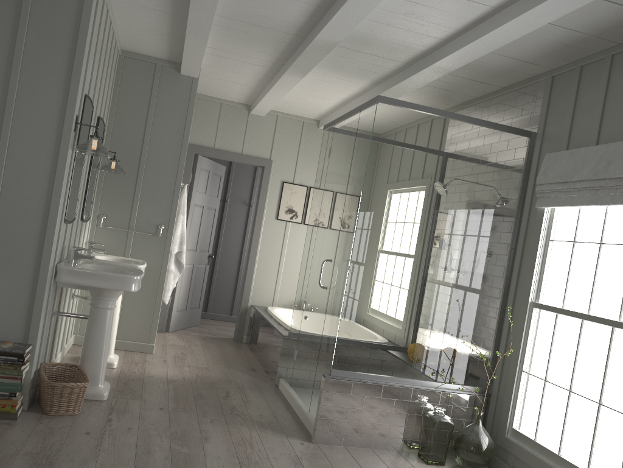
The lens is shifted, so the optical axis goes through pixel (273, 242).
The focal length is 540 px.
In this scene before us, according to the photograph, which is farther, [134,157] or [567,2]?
[134,157]

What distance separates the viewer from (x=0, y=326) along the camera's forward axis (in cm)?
327

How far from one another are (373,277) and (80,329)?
292cm

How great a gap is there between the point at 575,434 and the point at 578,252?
1.07 metres

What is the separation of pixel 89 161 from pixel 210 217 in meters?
2.74

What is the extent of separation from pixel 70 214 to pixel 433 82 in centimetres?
302

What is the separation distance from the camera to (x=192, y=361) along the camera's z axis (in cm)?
517

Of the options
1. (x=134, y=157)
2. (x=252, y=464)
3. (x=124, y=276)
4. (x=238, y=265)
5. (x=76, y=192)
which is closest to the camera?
(x=252, y=464)

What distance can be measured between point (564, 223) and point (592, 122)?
0.64 m

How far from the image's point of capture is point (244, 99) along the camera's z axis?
19.9 ft

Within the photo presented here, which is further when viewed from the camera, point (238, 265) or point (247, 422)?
point (238, 265)

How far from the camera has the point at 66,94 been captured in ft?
10.8

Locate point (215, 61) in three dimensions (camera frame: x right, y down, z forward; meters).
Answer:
(-0.52, -1.63, 4.85)

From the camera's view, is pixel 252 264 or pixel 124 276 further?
pixel 252 264

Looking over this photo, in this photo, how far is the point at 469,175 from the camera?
12.3ft

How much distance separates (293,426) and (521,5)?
2.99 metres

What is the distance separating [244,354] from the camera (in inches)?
229

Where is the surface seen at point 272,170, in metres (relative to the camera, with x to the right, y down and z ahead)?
(-0.01, -0.86, 6.40)

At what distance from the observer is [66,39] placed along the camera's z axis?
3268 mm

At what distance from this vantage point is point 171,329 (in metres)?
6.32

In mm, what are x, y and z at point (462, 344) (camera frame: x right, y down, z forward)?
(1338, 723, 3813)

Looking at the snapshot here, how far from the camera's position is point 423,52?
12.5ft

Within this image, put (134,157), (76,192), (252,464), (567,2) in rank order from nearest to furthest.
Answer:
1. (567,2)
2. (252,464)
3. (76,192)
4. (134,157)
